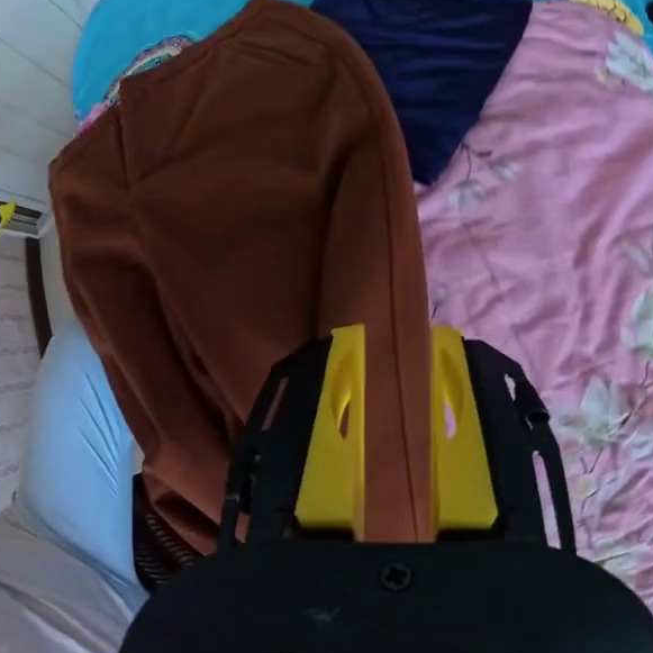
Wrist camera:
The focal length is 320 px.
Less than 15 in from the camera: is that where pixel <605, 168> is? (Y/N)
Y.
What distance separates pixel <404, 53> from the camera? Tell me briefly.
The distance between the lens and pixel <404, 53> is 9.3 in.
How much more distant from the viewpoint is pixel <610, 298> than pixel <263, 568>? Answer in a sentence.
The depth of pixel <610, 298> minus the depth of pixel <263, 568> comes out to 6.4 in.
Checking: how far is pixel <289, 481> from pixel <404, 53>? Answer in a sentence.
A straight line from pixel <289, 481> to pixel <404, 53> would be 13.9 in long.
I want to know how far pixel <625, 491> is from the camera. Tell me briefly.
Measured from the camera, pixel <625, 491> is 8.3 in away.
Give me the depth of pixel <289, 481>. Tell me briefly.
From the lens, pixel <289, 481> is about 2.7 in away.
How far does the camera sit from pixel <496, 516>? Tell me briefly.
The distance between the lens and pixel <496, 516> is 2.1 in.
